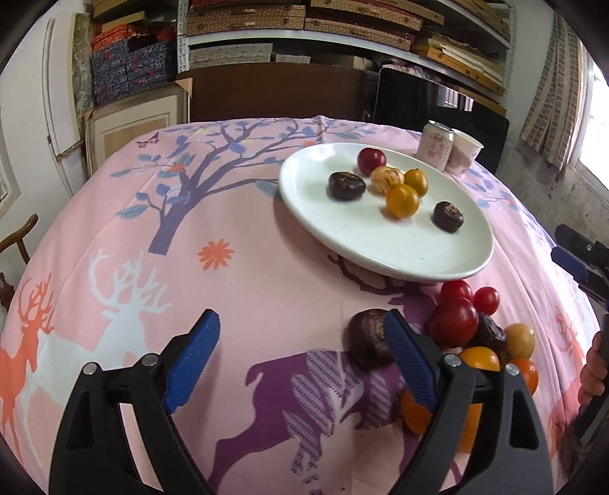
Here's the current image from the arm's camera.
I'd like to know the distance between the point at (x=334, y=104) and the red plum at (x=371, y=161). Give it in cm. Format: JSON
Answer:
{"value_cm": 87.9}
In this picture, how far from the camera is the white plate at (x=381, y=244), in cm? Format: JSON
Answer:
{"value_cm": 21.0}
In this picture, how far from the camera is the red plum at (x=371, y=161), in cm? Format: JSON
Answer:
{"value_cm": 28.5}
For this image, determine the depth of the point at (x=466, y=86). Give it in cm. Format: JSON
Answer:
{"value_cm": 86.3}
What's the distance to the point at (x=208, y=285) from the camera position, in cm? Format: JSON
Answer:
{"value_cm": 17.3}
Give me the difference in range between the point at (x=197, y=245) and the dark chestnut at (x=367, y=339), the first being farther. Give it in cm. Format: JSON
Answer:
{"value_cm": 6.8}
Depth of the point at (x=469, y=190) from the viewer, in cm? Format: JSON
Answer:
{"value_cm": 33.7}
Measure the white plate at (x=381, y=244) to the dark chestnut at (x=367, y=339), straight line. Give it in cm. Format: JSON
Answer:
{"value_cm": 10.4}
